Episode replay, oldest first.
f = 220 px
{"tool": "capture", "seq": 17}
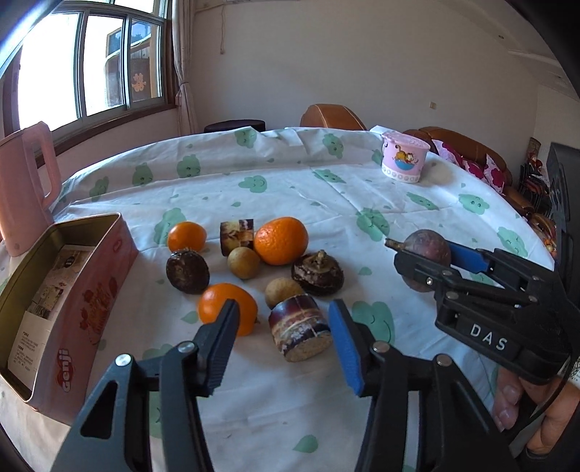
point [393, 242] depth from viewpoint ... 157 mm
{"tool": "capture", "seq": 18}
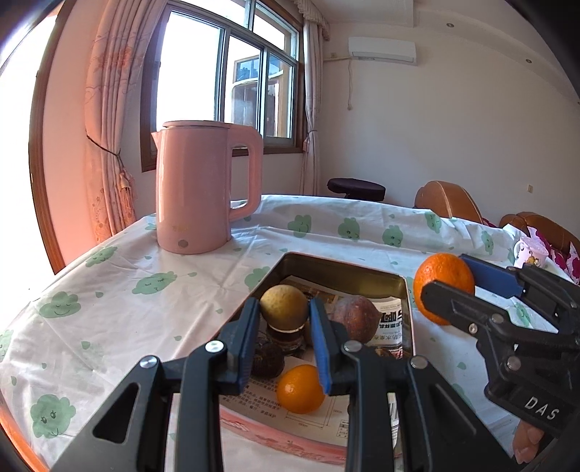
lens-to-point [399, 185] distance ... 2196 mm
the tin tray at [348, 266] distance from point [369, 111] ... 2520 mm
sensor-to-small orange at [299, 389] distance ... 126 mm
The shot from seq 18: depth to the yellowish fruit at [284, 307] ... 112 mm
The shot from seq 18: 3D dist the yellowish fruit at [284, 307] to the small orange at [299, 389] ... 65 mm
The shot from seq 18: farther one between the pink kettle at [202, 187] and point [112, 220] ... Point [112, 220]
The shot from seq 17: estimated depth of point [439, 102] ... 1767 mm
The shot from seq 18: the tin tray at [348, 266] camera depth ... 251 mm
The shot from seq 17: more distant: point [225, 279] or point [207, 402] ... Point [225, 279]
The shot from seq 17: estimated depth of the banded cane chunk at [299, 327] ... 111 mm
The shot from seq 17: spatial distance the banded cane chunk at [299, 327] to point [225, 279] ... 91 mm
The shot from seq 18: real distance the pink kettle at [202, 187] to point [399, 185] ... 2445 mm
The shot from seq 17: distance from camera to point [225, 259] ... 199 mm
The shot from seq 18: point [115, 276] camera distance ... 250 mm
